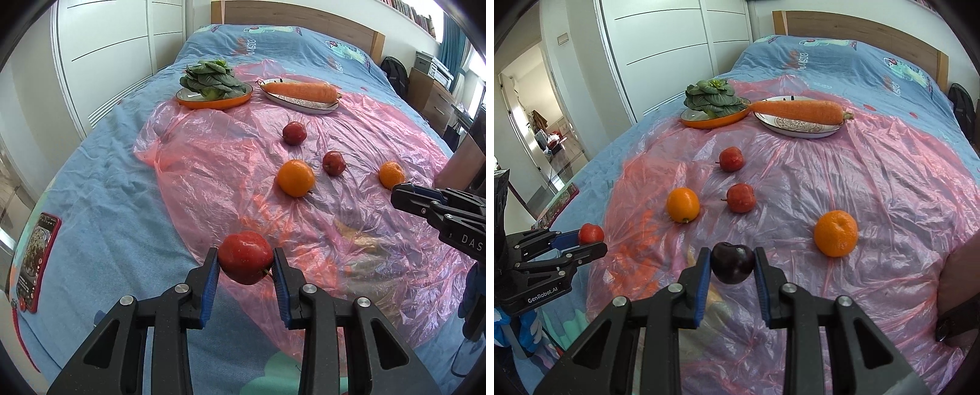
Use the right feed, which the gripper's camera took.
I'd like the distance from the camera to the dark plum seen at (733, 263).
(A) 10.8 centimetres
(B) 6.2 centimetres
(A) 10.8 centimetres
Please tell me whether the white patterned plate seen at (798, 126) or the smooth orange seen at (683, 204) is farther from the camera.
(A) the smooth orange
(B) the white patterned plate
(B) the white patterned plate
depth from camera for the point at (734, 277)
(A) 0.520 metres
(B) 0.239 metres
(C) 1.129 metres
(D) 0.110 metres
(D) 0.110 metres
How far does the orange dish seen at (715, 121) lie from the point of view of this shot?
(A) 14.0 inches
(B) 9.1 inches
(A) 14.0 inches
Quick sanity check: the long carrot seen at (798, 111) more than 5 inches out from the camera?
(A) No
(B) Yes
(B) Yes
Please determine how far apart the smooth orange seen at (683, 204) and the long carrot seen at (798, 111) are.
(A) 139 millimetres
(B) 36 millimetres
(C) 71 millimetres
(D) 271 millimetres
(D) 271 millimetres
